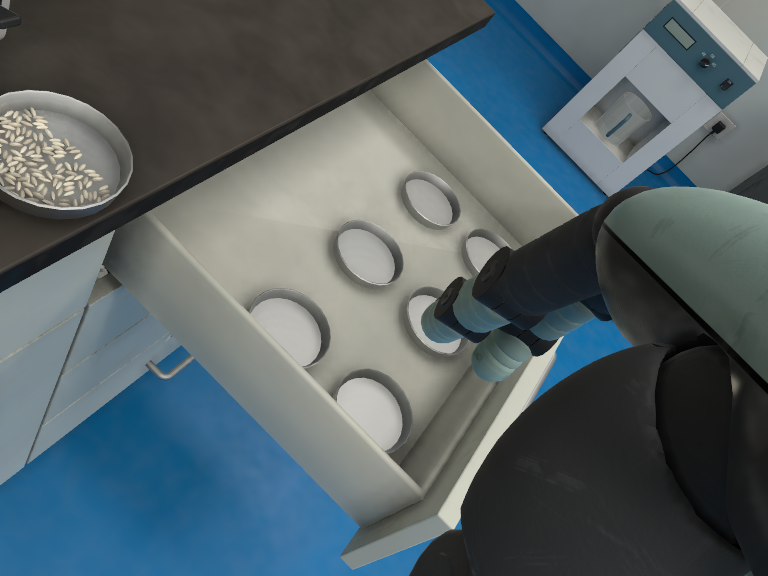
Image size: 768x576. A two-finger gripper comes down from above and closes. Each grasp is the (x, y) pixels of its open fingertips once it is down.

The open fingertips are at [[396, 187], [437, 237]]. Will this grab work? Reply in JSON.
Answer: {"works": true}

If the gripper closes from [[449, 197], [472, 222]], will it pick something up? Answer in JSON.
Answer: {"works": false, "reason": "finger_hits_object"}

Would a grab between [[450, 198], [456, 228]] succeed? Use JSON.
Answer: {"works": false, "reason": "finger_hits_object"}

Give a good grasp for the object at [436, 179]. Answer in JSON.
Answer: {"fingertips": [[438, 202], [468, 224]]}

